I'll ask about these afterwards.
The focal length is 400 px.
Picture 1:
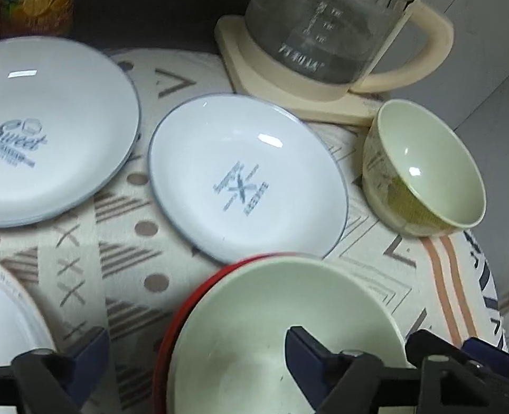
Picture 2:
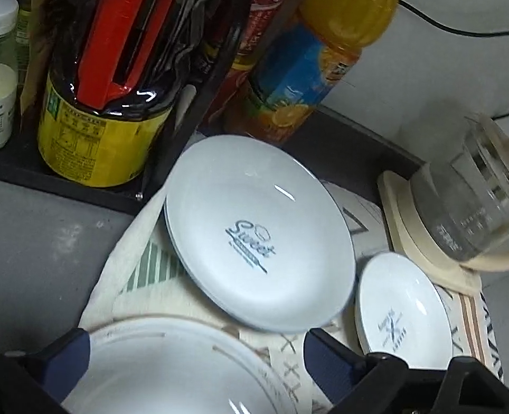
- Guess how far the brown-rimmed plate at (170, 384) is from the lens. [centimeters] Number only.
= 25.3
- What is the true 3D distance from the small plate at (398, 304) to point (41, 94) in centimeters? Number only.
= 43.7
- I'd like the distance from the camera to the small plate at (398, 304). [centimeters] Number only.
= 44.3
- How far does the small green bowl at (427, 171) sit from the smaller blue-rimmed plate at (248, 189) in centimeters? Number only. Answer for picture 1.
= 22.5
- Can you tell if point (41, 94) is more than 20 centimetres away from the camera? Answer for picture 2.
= yes
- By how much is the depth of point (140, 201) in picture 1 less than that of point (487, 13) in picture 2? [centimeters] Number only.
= 8.5
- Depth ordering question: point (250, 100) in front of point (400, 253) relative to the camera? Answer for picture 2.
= yes
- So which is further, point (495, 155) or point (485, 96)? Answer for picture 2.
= point (485, 96)
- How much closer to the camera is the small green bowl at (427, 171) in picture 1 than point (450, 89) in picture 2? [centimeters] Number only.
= 7.1
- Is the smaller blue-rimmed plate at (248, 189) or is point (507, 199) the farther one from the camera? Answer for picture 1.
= point (507, 199)
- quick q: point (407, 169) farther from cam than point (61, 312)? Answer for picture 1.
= yes
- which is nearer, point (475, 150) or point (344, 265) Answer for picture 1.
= point (344, 265)
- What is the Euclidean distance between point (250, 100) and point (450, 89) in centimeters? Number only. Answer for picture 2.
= 30.4
